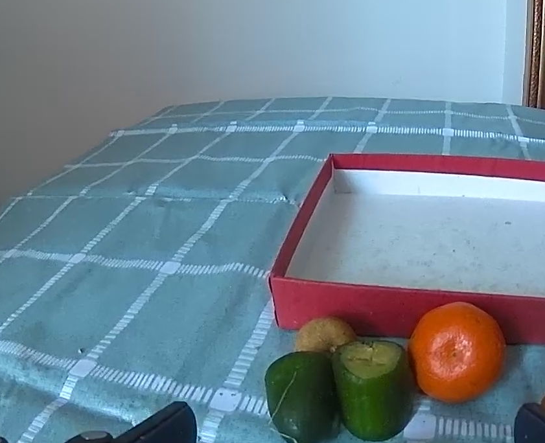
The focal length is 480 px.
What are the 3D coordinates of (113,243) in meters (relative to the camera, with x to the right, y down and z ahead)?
(-0.129, 0.015, 0.376)

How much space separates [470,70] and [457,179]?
0.63 meters

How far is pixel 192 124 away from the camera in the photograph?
660mm

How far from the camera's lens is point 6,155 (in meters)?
1.02

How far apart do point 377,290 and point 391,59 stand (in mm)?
778

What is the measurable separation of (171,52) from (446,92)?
0.55 meters

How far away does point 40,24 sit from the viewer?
0.89m

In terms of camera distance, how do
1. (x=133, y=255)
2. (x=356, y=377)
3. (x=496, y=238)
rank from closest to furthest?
1. (x=356, y=377)
2. (x=496, y=238)
3. (x=133, y=255)

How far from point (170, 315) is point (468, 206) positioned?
0.23m

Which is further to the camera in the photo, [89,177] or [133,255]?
[89,177]

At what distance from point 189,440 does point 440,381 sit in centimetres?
11.0

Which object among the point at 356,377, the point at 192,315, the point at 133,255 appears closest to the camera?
the point at 356,377

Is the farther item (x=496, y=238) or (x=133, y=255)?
(x=133, y=255)

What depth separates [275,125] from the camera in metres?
0.61

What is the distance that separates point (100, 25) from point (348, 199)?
77.3cm

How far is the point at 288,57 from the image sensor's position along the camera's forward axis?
0.91m

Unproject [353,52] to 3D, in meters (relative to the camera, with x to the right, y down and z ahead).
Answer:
(0.146, -0.331, 0.893)

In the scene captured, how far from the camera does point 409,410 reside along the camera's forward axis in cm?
18.7

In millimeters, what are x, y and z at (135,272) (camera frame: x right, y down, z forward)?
(-97, 33, 332)

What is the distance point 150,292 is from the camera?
12.10 inches

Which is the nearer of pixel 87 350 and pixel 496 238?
pixel 87 350

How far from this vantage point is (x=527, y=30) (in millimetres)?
757

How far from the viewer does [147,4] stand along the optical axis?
0.88 meters
